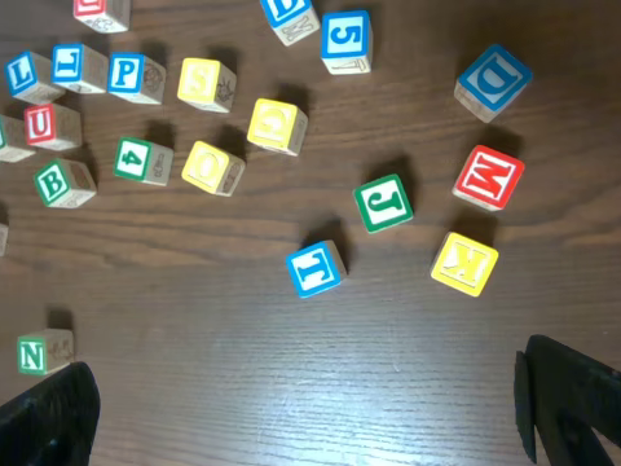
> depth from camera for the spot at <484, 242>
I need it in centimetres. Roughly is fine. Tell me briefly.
Measured from the camera, the spot at <484, 242> is 28 centimetres away.
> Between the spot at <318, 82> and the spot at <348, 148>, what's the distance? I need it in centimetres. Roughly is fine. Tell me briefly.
Measured in 3D, the distance from the spot at <318, 82> to the spot at <348, 148> is 5 centimetres.
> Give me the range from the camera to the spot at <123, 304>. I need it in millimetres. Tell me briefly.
Along the camera's viewing axis, the spot at <123, 304> is 348 millimetres out.
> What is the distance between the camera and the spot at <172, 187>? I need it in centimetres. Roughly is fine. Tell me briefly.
The camera is separated from the spot at <172, 187> by 34 centimetres.
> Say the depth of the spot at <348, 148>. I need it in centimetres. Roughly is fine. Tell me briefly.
The spot at <348, 148> lies at roughly 30 centimetres from the camera.
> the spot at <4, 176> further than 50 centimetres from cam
No
